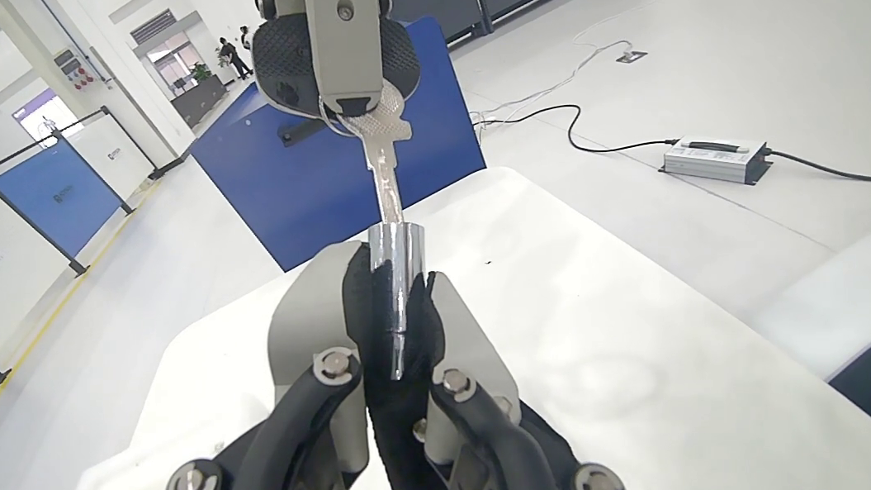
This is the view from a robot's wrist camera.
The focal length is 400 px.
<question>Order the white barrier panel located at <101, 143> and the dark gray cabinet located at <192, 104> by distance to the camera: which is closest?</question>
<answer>the white barrier panel</answer>
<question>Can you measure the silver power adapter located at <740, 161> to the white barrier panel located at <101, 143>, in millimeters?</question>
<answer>6221 millimeters</answer>
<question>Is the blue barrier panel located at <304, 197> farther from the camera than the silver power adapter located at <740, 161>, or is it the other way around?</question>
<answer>the silver power adapter</answer>
